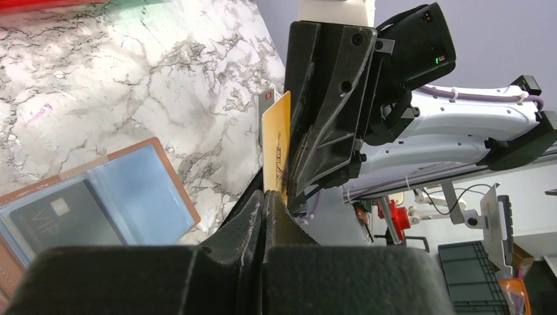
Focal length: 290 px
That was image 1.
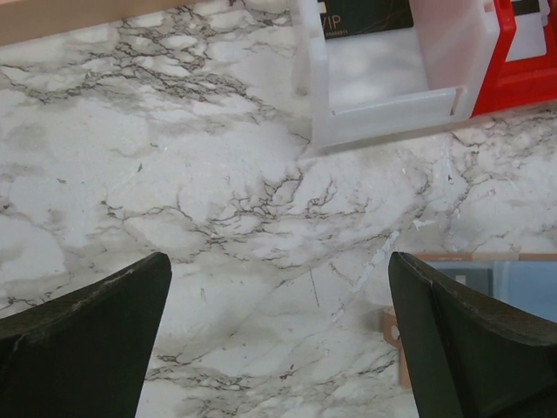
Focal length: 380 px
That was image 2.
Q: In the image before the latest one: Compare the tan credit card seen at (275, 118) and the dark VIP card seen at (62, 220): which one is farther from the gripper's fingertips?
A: dark VIP card
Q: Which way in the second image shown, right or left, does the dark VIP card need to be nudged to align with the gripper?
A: left
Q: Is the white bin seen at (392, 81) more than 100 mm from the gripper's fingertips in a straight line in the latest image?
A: yes
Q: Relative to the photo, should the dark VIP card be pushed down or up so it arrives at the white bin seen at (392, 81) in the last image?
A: down
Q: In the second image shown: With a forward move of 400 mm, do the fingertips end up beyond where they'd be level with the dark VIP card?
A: yes
